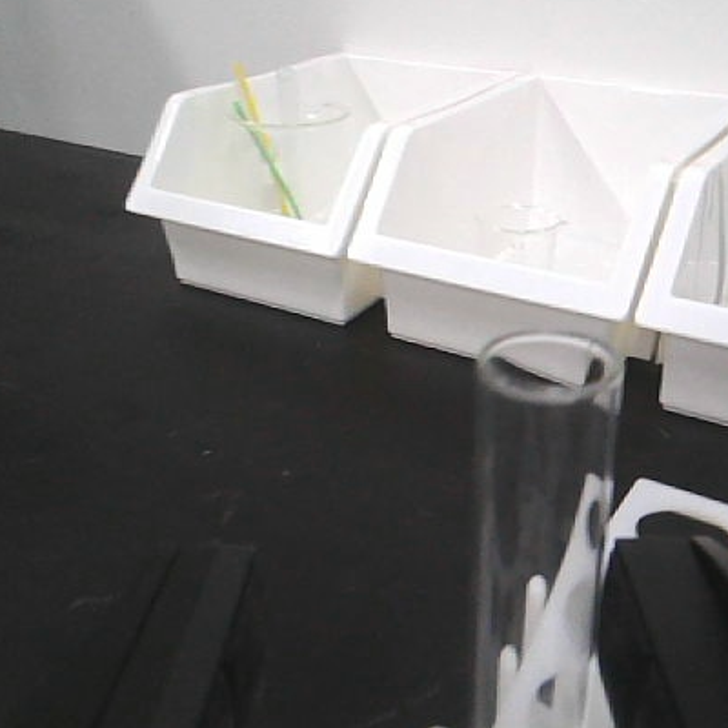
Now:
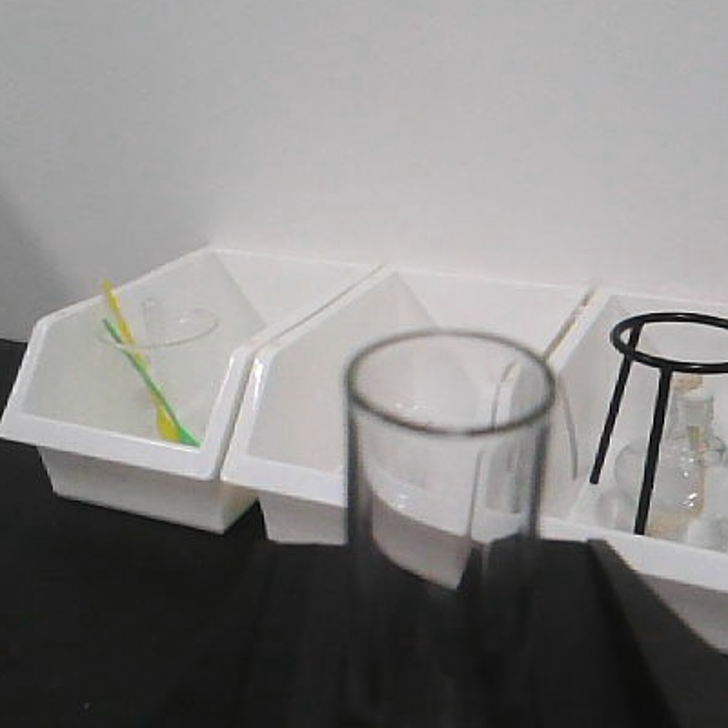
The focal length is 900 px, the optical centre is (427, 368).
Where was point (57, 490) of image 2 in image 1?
[180, 276]
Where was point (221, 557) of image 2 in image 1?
[341, 343]
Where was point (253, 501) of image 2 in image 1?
[377, 298]
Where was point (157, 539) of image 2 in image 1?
[278, 324]
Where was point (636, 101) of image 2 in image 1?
out of view
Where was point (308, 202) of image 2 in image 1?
[448, 0]
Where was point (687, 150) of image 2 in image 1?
out of view
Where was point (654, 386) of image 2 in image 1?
out of view
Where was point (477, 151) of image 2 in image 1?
out of view
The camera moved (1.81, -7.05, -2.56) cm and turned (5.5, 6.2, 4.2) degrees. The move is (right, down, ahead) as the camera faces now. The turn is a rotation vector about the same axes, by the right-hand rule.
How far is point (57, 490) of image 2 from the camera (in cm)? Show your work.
Same point in image 1: (180, 276)
Lens distortion: small
With the camera's turn undone = (180, 276) rotated by (-5.5, -6.2, -4.2) degrees = (70, 383)
Shift in y = 383 - 490 = -107 px
Pixels from centre = 383 - 368 = 15 px
Depth = (focal length * move down - pixels from centre * move ahead) / shift = (900 * (-7.05) - 15 * (-2.56)) / (-107) = (-6345 - (-38.4)) / (-107) = -6306.6 / (-107) = 58.9 cm
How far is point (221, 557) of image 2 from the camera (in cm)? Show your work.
Same point in image 1: (341, 343)
Lens distortion: small
With the camera's turn undone = (341, 343) rotated by (-5.5, -6.2, -4.2) degrees = (243, 440)
Shift in y = 440 - 557 = -117 px
Pixels from centre = 440 - 368 = 72 px
Depth = (focal length * move down - pixels from centre * move ahead) / shift = (900 * (-7.05) - 72 * (-2.56)) / (-117) = (-6345 - (-184.32)) / (-117) = -6160.68 / (-117) = 52.7 cm
